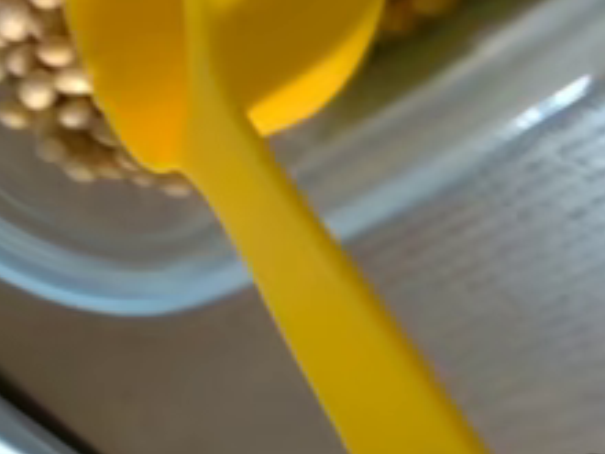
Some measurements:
In this picture, how far from the camera is the spot at pixel <512, 83>?
A. 5 cm
B. 24 cm
C. 11 cm
D. 51 cm
-> C
Measured from the camera, is the spot at pixel <405, 81> farther than the spot at pixel <523, 378>?
A. No
B. Yes
-> A
What's the z-distance of the spot at pixel <31, 392> from the camera?
A. 94 cm
B. 55 cm
C. 31 cm
-> C
From the camera, how far is the spot at pixel <70, 158>?
A. 28 cm
B. 9 cm
C. 5 cm
D. 16 cm
-> D
does the spot at pixel <108, 240> exceed 20 cm in distance from the camera
A. No
B. Yes
-> A
the depth at the spot at pixel <78, 166>?
A. 28 cm
B. 51 cm
C. 16 cm
-> C
